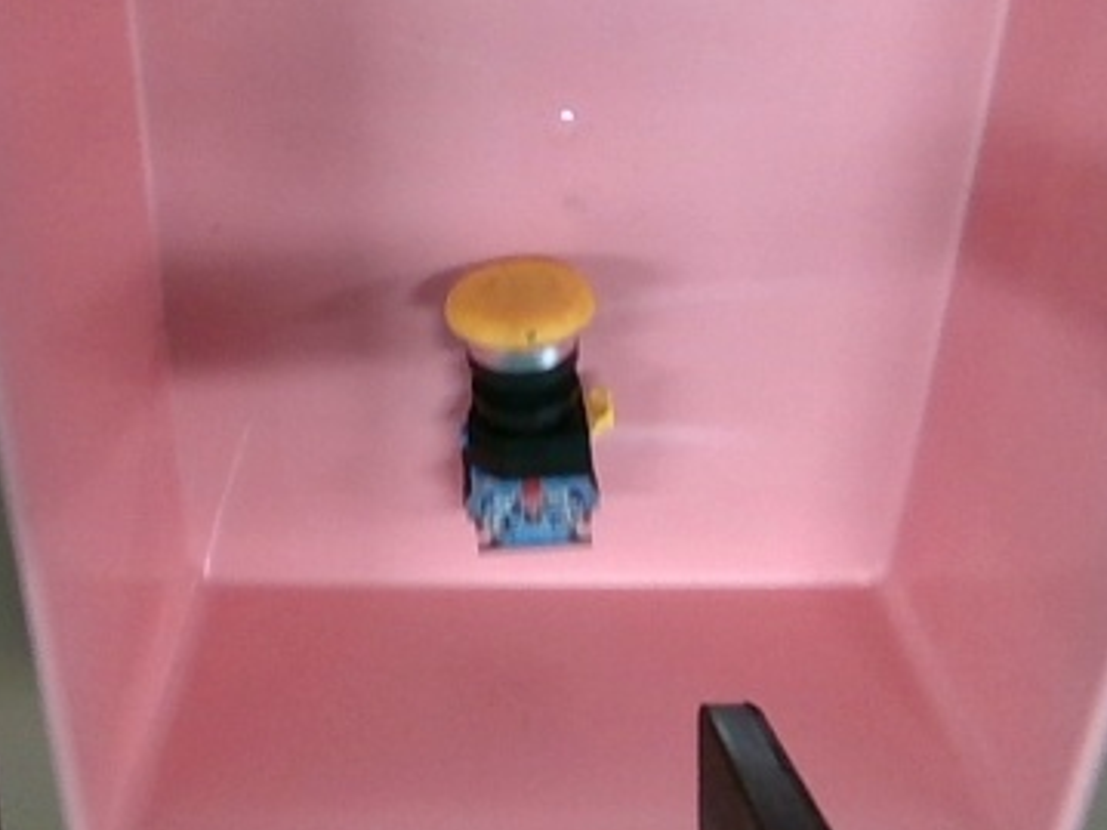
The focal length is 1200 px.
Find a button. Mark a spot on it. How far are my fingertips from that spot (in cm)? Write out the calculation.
Where the fingertips would meet: pixel (347, 726), depth: about 16.4 cm
Button: pixel (528, 405), depth: about 31.2 cm
Forward = object depth - fingertip depth = 31.2 - 16.4 = 14.8 cm
Right of the fingertips: about 3.8 cm
Down from the fingertips: about -3.0 cm
Total distance = sqrt(forward^2 + right^2 + down^2) = sqrt(14.8^2 + 3.8^2 + (-3.0)^2) = 15.6 cm
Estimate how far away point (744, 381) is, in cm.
34.1
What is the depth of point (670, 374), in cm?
34.1
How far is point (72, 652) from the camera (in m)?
0.28
